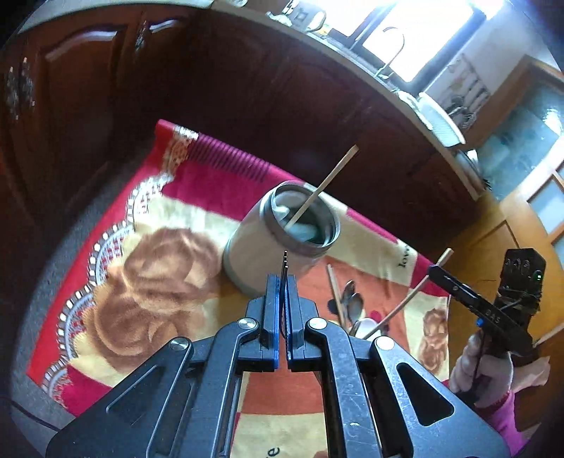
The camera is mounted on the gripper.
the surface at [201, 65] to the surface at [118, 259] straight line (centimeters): 94
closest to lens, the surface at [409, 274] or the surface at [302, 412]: surface at [302, 412]
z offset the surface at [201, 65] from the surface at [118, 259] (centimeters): 51
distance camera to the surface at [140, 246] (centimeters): 24
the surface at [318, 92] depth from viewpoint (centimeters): 77
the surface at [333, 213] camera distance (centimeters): 24
